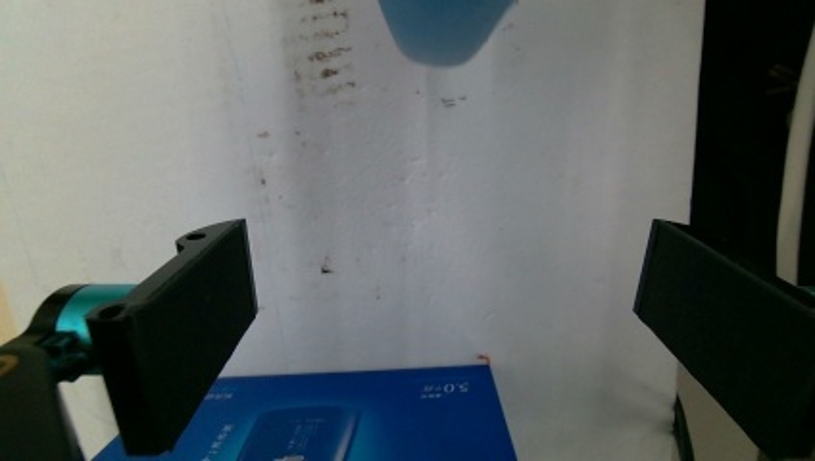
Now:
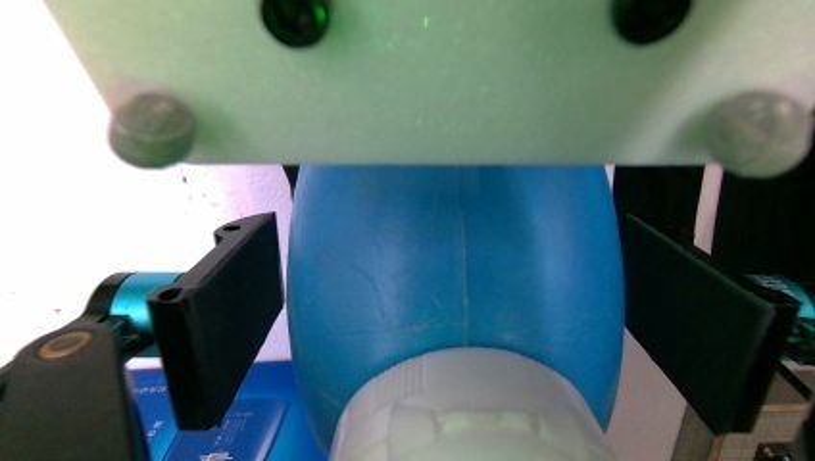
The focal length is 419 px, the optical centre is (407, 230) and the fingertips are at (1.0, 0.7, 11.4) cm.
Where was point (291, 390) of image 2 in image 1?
[360, 399]
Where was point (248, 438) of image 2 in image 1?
[323, 443]
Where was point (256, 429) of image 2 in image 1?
[330, 435]
